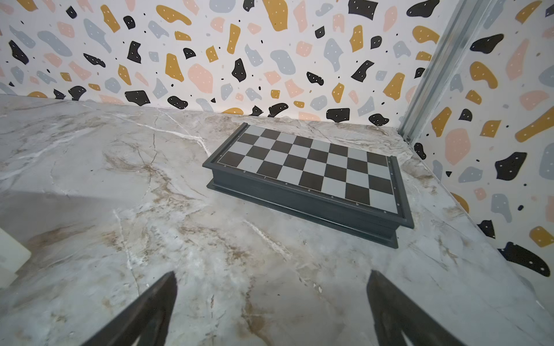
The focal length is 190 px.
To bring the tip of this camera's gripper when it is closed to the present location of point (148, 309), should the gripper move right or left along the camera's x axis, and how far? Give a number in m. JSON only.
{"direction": "left", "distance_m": 0.048}

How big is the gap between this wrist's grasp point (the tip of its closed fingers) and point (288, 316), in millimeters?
97

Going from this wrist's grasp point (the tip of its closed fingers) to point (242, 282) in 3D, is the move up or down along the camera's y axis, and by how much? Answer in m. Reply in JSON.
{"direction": "down", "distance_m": 0.047}

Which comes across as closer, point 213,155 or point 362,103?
point 213,155

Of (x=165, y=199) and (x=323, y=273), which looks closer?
(x=323, y=273)

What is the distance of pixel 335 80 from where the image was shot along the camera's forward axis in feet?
1.412

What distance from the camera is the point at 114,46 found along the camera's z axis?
41.8 centimetres

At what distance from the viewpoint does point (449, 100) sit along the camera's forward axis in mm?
382

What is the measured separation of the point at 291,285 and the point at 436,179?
0.968ft

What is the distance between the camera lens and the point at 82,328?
15.2cm

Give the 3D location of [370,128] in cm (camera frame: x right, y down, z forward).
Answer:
(21.8, -9.2, 43.4)

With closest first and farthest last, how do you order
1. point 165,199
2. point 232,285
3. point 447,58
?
point 232,285, point 165,199, point 447,58

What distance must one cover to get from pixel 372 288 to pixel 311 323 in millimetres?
101

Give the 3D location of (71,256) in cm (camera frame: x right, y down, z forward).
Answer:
(-20.0, 7.8, 19.2)

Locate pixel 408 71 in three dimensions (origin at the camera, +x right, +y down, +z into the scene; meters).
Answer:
(0.286, -0.200, 0.410)

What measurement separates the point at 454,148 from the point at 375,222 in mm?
289

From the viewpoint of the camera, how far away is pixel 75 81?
46.5 centimetres

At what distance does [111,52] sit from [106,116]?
139mm

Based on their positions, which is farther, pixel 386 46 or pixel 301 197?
pixel 386 46

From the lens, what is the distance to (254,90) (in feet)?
1.489

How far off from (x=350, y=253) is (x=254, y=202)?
0.127 meters

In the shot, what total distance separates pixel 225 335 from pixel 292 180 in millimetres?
154

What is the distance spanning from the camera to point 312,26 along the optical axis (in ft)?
1.241

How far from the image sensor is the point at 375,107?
0.458 meters

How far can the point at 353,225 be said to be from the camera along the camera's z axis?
0.228 m

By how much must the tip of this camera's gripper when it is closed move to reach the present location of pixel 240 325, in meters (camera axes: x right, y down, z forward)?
(-0.028, 0.067, 0.064)

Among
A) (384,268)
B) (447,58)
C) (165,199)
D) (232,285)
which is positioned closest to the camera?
(232,285)
